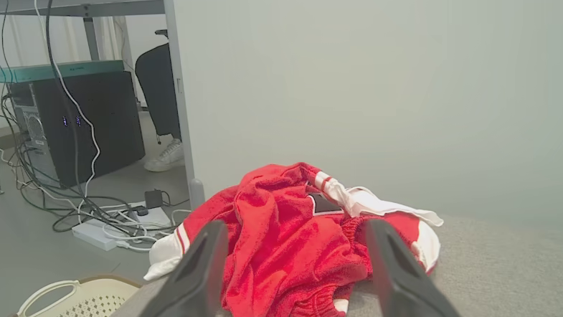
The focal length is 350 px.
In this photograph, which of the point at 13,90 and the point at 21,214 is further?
the point at 13,90

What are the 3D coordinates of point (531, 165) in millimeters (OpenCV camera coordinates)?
(503, 11, 668)

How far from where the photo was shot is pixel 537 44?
24.39 inches

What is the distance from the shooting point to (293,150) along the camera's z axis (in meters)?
0.873

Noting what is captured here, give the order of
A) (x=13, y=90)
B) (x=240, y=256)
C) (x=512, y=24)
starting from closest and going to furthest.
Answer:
(x=240, y=256)
(x=512, y=24)
(x=13, y=90)

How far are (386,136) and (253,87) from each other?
1.088 feet

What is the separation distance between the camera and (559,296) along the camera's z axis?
28.4cm

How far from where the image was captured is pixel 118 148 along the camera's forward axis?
2.010 metres

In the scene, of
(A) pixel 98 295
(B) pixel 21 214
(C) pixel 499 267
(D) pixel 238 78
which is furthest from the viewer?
(B) pixel 21 214

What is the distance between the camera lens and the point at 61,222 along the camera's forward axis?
135.4cm

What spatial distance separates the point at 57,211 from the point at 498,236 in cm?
156.8

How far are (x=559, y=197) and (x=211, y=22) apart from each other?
33.07 inches

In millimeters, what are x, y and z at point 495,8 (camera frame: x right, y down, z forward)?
(385, -270, 635)

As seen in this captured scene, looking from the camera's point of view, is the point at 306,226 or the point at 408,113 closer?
the point at 306,226

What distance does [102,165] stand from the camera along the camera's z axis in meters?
1.907

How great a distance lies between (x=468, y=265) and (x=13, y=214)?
5.496 feet

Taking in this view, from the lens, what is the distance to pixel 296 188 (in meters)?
0.342

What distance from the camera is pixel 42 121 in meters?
1.595

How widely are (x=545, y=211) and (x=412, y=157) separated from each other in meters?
0.295

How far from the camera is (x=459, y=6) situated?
65.8 cm

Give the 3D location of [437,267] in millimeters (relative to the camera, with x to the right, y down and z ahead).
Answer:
(162, 111, 340)

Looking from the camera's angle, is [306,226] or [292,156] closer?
[306,226]

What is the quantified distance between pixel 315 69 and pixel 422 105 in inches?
9.54
